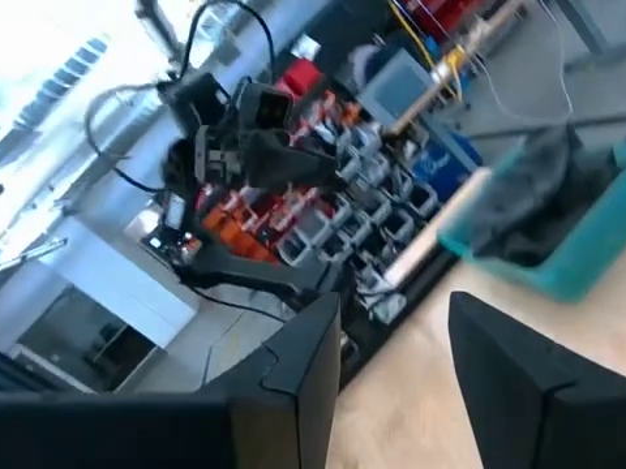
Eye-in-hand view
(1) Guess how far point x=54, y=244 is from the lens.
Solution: 4.81 metres.
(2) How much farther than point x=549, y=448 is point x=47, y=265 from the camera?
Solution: 4.76 metres.
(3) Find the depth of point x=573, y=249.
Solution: 0.42 metres.
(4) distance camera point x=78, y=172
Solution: 4.19 metres.
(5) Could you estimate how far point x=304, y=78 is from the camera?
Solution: 2.16 metres.
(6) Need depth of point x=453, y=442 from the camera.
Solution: 0.43 metres.
